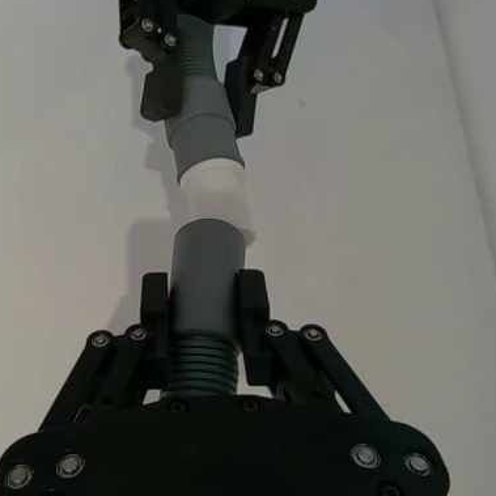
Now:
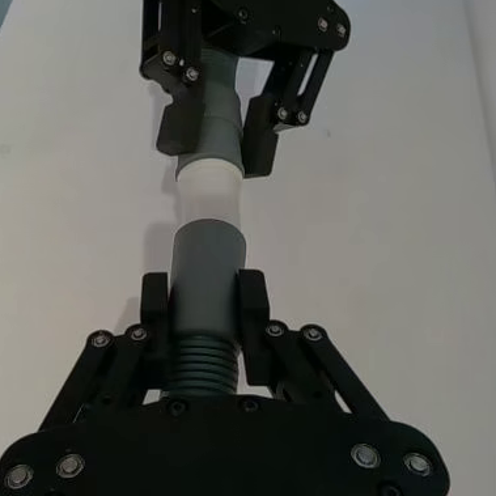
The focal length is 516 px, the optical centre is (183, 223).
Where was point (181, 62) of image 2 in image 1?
[159, 29]
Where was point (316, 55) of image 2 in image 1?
[286, 18]
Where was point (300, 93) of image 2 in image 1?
[274, 55]
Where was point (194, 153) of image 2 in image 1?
[175, 121]
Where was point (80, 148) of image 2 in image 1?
[62, 132]
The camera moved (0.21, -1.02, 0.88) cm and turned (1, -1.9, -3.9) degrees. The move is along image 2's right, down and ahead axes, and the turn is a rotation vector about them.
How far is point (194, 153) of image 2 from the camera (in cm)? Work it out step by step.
Match in image 1: (175, 121)
Lens distortion: small
Without the rotation = (175, 121) rotated by (-1, 1.9, 3.9) degrees = (199, 131)
Shift in y = 131 - 153 = -22 px
Pixels from centre = 131 - 223 = -92 px
Depth = (focal length · move down - pixels from centre · move ahead) / shift = (516 · (-1.02) - (-92) · 0.88) / (-22) = (-526.32 - (-80.96)) / (-22) = -445.36 / (-22) = 20.2 cm
